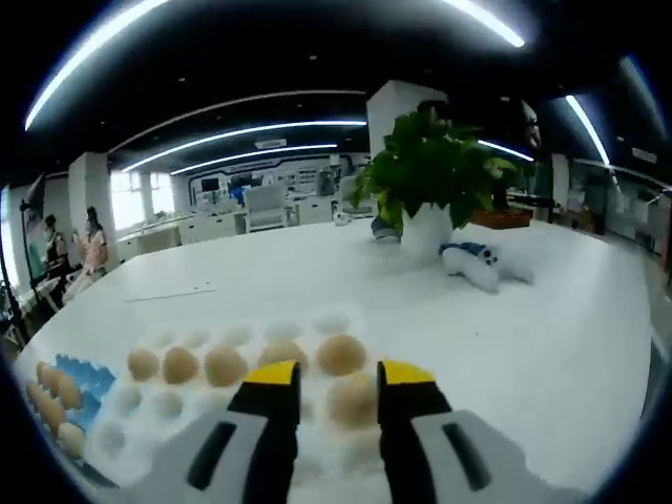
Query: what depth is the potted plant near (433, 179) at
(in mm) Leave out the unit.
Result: 381
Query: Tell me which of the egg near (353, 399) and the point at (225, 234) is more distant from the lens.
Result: point at (225, 234)
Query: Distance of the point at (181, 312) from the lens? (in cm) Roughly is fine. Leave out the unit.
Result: 31
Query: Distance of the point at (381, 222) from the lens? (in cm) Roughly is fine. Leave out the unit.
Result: 65
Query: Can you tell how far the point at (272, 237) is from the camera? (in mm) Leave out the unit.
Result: 807
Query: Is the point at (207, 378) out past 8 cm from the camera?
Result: yep
